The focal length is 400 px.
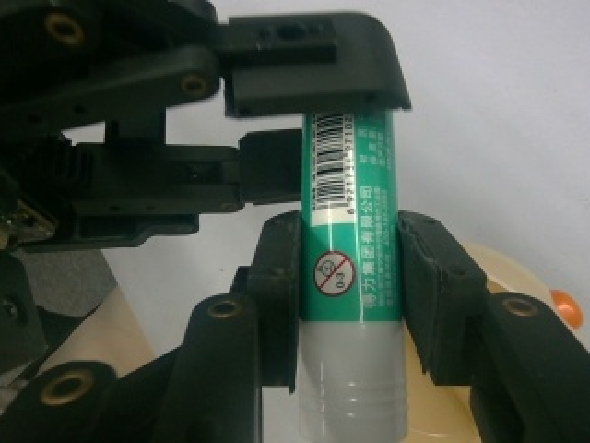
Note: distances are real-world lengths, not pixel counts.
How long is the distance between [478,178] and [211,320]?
0.223 m

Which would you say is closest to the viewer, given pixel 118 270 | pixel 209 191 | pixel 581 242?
pixel 209 191

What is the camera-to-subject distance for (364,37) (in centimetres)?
9.6

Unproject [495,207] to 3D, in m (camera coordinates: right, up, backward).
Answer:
(0.122, 0.008, -0.238)

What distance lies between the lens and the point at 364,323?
0.087 m

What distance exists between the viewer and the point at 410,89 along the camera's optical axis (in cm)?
27.4

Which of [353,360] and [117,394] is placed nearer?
[117,394]

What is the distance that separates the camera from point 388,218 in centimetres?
9.4

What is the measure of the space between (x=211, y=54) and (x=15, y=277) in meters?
0.078

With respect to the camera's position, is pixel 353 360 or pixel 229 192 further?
pixel 229 192

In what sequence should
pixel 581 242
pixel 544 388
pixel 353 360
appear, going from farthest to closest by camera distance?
pixel 581 242, pixel 353 360, pixel 544 388

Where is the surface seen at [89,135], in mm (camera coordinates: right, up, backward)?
(-169, 71, -337)

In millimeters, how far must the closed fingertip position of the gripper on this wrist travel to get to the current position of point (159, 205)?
60

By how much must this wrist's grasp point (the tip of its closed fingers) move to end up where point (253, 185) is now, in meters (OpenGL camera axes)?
(-0.028, 0.018, -0.021)

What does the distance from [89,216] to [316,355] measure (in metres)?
0.085

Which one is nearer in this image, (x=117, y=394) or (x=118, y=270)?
(x=117, y=394)

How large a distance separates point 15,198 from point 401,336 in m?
0.098

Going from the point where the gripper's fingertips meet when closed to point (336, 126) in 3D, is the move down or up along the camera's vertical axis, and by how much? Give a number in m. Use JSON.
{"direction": "up", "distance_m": 0.029}

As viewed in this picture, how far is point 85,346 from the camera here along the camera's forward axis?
0.303m

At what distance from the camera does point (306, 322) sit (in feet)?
0.298

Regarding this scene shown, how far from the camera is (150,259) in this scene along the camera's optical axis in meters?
0.303

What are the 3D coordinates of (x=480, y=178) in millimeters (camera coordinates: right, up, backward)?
(116, 27, -244)

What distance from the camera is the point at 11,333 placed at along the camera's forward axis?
97mm

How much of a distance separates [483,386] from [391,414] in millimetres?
23

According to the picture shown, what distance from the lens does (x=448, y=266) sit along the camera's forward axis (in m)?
0.074

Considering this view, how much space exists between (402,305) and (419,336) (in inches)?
0.40

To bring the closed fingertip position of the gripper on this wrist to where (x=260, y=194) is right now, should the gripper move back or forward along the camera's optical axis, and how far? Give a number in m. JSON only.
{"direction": "forward", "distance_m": 0.022}
